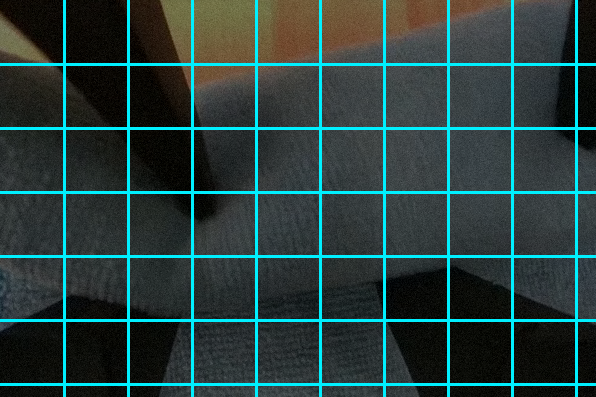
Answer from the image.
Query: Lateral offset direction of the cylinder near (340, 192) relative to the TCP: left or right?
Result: Right, judging by the image.
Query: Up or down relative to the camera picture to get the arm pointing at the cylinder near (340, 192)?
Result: Up.
